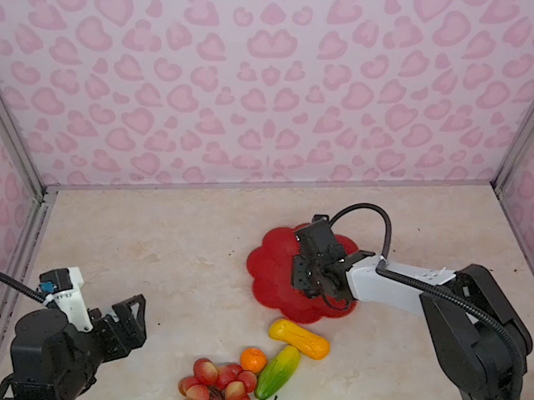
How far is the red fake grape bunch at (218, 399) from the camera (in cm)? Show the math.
True size ≈ 11.5 cm
Opposite edges: (185, 399), (250, 399)
Apparent size = 250 − 185 = 65 px
Focal length ≈ 480 px
Depth = focal length × true size ÷ apparent size = 480 × 11.5 ÷ 65 = 84.9 cm
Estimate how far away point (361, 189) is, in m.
1.238
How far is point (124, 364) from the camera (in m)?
0.934
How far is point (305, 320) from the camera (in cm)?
94.2
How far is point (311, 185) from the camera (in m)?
1.242
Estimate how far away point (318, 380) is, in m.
0.905
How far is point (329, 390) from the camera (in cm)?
90.0
